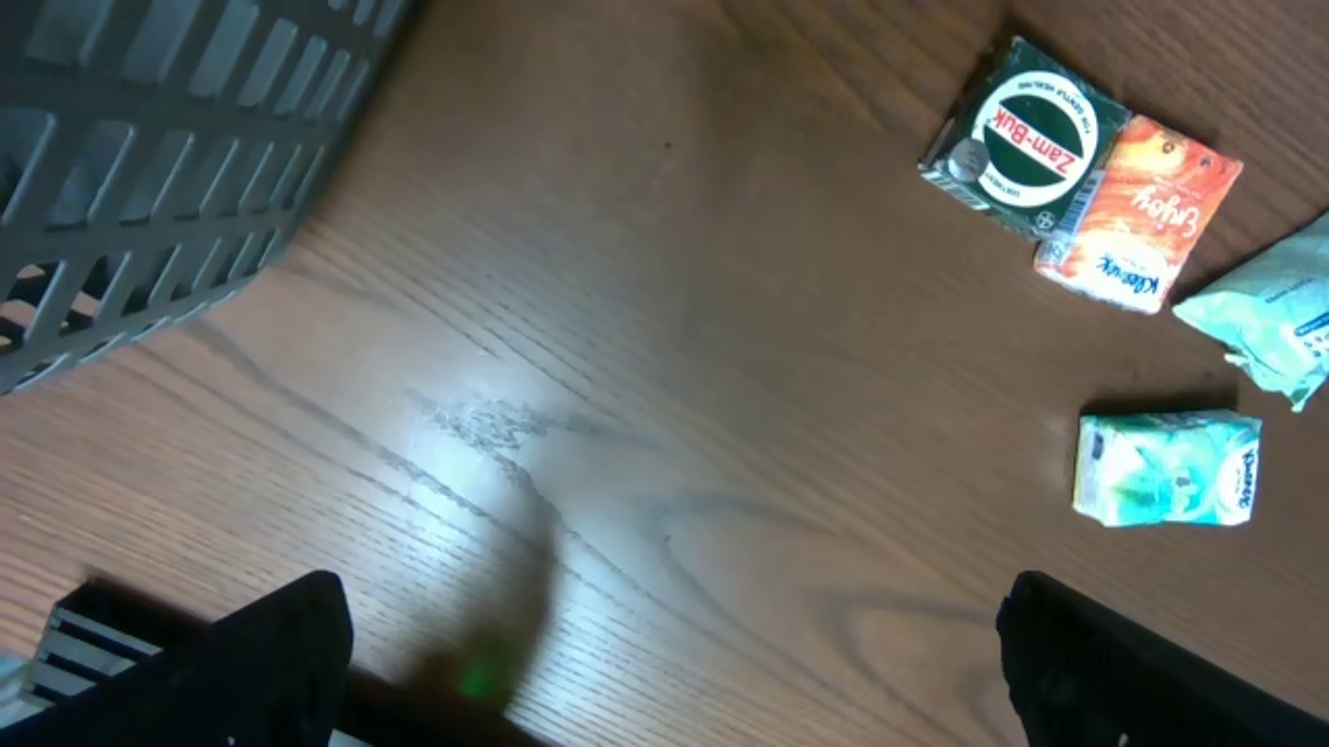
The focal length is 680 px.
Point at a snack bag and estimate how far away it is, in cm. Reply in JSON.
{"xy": [1114, 256], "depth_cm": 29.4}
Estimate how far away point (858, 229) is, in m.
0.317
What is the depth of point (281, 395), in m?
0.325
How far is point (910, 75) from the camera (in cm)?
30.2
